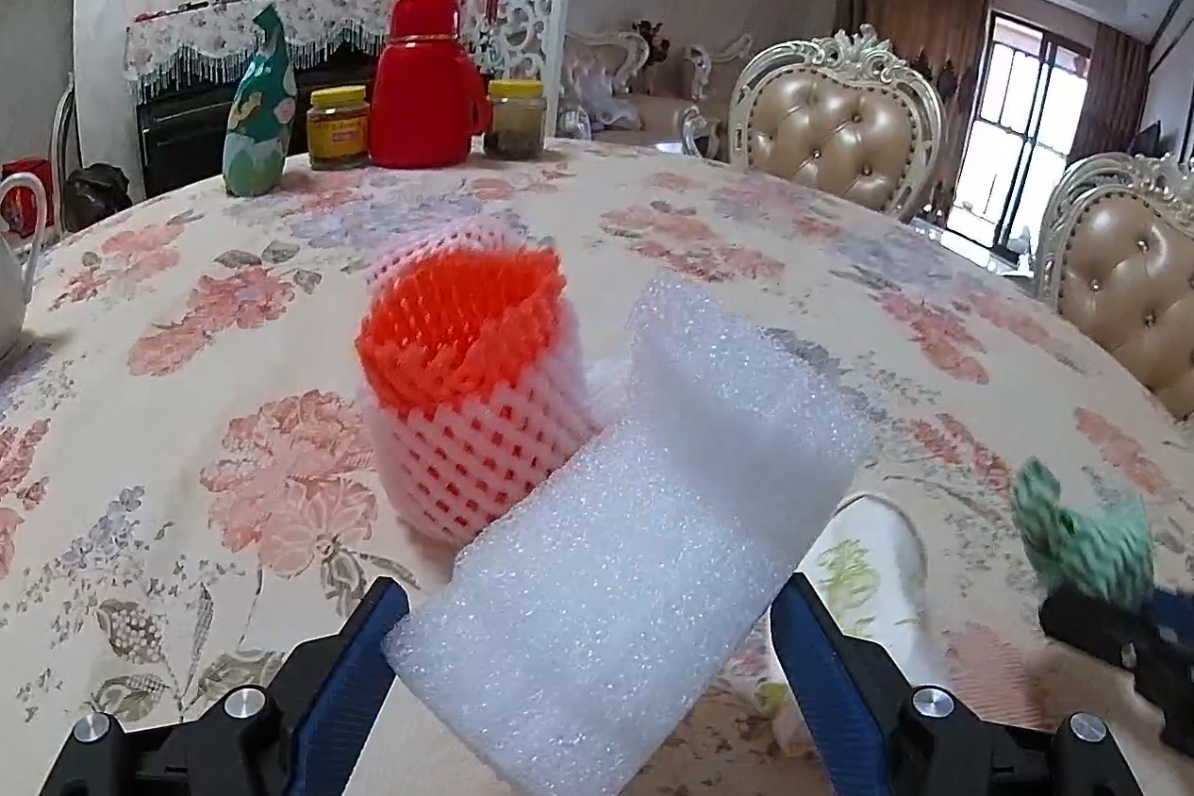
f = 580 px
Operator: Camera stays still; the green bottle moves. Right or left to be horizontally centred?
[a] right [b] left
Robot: a
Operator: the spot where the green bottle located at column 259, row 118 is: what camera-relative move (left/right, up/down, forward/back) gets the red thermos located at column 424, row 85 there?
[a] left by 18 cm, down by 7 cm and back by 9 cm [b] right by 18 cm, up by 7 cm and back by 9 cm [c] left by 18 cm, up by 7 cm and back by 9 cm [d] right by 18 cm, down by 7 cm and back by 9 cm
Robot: a
